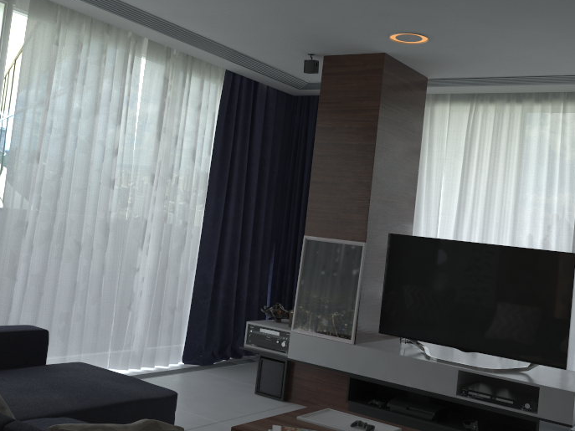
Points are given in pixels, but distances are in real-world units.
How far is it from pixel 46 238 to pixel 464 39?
3.03 meters

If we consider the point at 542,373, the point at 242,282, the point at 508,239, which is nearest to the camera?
the point at 542,373

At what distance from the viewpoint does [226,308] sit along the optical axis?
6.69 meters

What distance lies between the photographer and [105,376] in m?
4.11

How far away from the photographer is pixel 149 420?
2141mm

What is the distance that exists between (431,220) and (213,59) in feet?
7.72

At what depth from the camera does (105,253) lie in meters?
5.35

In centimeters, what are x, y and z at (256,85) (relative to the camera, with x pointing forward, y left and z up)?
(679, 29, 120)

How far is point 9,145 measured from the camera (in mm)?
4867

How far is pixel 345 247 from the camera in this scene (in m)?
5.27

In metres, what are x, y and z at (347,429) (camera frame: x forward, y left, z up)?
(3.51, -0.28, -0.99)

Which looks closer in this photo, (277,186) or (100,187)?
(100,187)

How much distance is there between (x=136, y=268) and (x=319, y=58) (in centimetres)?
213

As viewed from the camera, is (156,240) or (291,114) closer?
(156,240)

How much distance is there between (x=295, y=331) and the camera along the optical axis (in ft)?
17.7

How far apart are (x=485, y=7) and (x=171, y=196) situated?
2968 millimetres

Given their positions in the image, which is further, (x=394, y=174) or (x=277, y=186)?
(x=277, y=186)

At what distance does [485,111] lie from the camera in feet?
20.8

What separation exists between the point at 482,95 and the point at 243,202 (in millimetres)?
2281

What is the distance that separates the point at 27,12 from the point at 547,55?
3.48m

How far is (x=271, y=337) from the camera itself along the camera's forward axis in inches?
219

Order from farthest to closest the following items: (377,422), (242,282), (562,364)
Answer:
(242,282) → (562,364) → (377,422)

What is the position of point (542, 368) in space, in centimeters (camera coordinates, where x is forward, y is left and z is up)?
(514, -170, -102)
